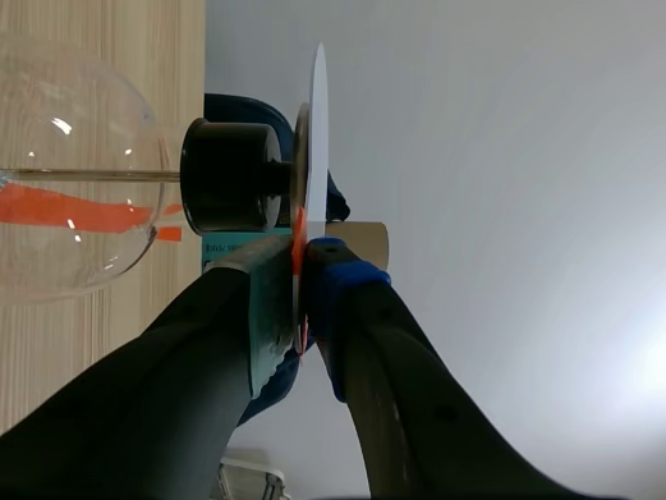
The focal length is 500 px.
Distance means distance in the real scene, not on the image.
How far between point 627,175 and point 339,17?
2.191 feet

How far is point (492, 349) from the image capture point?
4.732 feet

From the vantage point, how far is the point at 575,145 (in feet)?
3.194

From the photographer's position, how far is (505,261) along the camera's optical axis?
1.198 m

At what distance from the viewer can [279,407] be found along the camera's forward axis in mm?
1770

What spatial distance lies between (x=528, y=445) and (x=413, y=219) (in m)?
1.195

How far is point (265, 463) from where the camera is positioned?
208.8cm

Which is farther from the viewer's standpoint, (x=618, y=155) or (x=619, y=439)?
(x=619, y=439)

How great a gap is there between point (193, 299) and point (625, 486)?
8.083 feet

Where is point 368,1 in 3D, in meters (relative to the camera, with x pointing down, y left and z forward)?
(-0.421, -0.061, 0.835)

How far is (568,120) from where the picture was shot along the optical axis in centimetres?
94.2

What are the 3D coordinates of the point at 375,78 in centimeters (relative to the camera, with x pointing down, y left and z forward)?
(-31.8, -7.8, 91.9)

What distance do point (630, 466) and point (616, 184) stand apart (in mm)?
1398

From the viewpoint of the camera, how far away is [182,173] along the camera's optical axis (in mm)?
157

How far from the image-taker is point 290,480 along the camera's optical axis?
7.171ft

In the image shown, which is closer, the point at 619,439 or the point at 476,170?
the point at 476,170

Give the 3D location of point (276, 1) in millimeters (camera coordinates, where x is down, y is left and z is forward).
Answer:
(-424, 96, 846)

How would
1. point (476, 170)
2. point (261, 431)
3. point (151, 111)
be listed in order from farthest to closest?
point (261, 431) → point (476, 170) → point (151, 111)

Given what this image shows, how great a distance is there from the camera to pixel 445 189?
1.070 meters

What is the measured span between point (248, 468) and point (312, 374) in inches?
25.44

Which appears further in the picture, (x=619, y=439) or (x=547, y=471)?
(x=547, y=471)

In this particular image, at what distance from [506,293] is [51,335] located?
3.818ft

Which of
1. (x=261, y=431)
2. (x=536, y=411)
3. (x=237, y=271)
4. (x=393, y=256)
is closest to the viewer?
(x=237, y=271)
